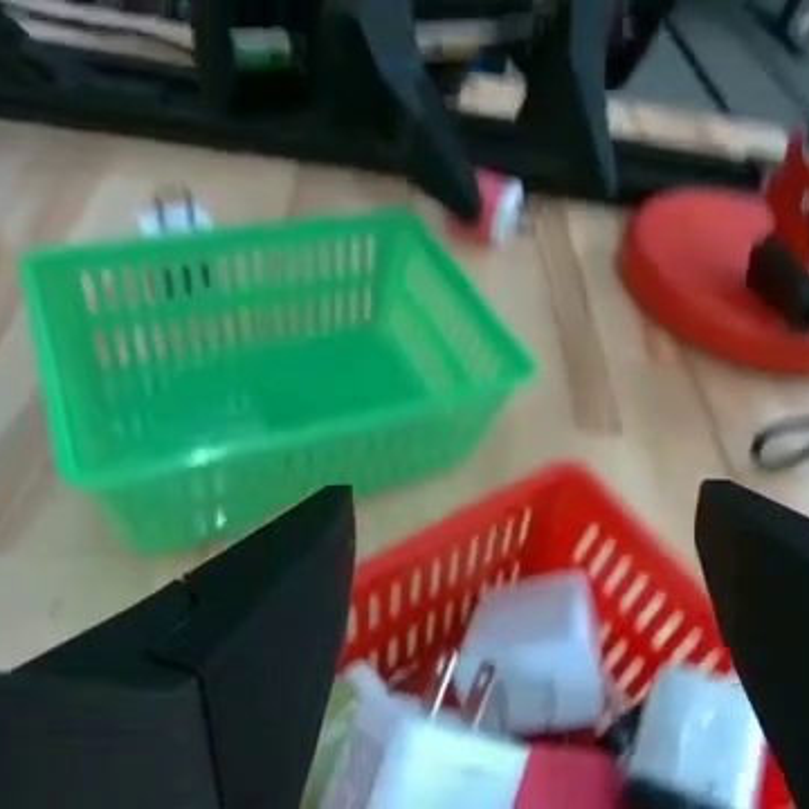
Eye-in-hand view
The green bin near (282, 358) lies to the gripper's left.
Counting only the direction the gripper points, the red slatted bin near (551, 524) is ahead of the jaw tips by 11 centimeters.
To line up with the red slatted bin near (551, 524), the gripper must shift right.
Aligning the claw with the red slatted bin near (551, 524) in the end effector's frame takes 1 centimeter to the right and 6 centimeters down.
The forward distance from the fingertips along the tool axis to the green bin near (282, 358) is 20 centimeters.
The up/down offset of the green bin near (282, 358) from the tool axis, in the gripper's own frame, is 4 centimeters down.
